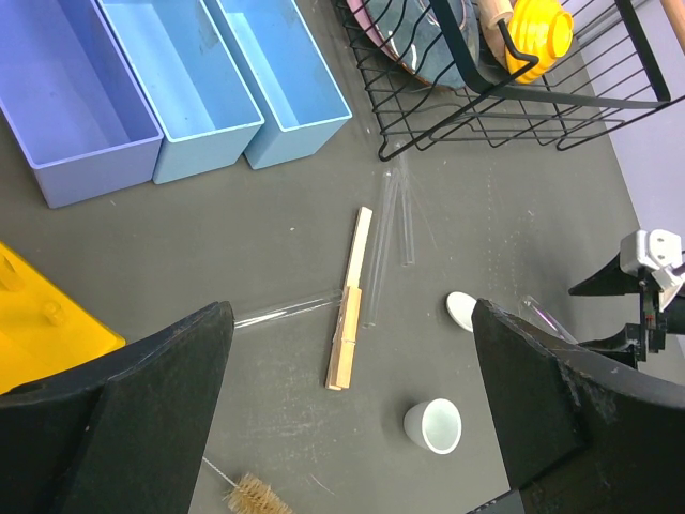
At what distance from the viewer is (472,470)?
1.351ft

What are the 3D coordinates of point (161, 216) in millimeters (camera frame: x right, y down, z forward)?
(-145, -32, 323)

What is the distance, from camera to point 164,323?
0.30 meters

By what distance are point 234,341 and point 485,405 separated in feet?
0.91

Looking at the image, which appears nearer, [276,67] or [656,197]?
[276,67]

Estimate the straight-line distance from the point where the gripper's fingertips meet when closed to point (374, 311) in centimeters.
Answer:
25.5

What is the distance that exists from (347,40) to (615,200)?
55.7 cm

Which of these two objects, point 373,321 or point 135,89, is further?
point 373,321

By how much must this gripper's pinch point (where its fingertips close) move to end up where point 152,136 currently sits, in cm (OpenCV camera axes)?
(-13.0, -9.9, 12.6)

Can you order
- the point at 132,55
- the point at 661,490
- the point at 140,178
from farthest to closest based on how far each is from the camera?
the point at 132,55
the point at 140,178
the point at 661,490

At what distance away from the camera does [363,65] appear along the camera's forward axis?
1.591ft

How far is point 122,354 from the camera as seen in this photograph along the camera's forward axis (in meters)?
0.10

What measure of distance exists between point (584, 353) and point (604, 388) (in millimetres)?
24

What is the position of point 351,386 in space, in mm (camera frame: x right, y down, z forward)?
(3, 113, 368)

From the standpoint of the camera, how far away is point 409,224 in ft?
1.50

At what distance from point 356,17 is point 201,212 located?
0.942 feet

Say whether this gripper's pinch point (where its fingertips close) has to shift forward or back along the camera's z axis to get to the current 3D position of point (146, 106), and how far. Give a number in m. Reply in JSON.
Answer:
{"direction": "forward", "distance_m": 0.115}

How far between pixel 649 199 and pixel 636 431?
91.8cm

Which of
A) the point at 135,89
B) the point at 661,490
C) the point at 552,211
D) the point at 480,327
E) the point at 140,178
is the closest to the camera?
the point at 661,490

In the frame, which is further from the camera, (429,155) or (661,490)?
(429,155)

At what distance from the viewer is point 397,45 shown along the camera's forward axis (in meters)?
0.46

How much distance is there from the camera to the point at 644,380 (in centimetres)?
7.8

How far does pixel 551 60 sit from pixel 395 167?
316 mm

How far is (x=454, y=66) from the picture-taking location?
0.51 m

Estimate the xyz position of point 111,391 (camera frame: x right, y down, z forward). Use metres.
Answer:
(-0.044, 0.025, 0.077)

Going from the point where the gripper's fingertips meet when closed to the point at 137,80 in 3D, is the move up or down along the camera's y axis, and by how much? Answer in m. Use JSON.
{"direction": "up", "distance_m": 0.134}

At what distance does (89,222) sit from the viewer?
296 mm
